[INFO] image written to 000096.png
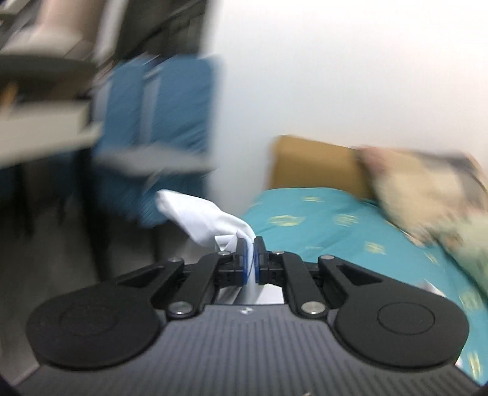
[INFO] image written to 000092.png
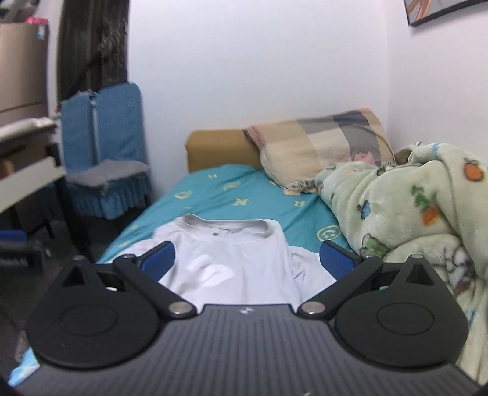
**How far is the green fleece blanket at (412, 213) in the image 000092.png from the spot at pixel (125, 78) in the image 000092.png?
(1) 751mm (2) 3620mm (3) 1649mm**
(3)

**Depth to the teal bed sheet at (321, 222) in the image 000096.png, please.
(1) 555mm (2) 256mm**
(1)

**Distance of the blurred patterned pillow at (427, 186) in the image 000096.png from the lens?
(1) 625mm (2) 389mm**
(1)

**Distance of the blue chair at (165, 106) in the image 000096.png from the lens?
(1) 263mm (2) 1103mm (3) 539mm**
(2)

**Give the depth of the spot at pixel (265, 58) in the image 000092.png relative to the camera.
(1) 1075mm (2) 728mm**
(1)

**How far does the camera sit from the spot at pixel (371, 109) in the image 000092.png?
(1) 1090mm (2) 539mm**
(1)

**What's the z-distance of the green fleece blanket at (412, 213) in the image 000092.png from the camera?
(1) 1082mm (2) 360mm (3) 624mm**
(2)

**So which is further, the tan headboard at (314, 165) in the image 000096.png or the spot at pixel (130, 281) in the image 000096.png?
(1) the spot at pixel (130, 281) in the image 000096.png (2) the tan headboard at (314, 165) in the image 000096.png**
(2)

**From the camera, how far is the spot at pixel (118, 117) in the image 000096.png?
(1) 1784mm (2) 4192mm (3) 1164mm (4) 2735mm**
(3)

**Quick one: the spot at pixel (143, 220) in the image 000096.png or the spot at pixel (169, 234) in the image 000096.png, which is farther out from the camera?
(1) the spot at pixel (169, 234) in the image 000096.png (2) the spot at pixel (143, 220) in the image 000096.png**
(1)

